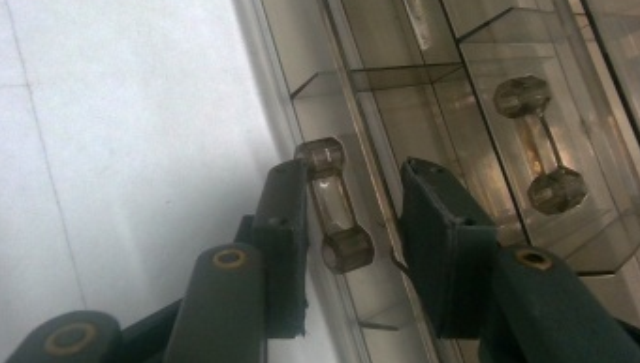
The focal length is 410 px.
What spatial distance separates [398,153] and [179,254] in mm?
78

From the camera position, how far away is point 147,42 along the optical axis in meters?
0.110

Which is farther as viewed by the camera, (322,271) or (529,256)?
(322,271)

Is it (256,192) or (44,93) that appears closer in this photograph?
(44,93)

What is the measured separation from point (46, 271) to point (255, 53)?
3.21 inches

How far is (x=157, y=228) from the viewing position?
10.1 centimetres

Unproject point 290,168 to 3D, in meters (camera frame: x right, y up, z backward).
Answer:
(-0.007, 0.003, -0.092)

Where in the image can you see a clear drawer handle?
(336, 205)

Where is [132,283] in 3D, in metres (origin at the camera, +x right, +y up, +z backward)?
(-0.044, -0.024, -0.096)

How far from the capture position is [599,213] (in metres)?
0.098

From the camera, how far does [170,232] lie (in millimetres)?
103

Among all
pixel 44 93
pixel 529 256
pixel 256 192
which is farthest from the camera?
pixel 256 192

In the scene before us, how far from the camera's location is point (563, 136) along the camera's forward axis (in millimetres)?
100

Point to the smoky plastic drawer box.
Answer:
[448, 59]

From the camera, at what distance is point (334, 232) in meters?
0.095

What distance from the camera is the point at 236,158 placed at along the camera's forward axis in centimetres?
11.7

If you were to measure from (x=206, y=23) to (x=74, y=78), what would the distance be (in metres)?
0.041

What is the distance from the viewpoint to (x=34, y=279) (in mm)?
86

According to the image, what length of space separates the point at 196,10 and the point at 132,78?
0.100ft
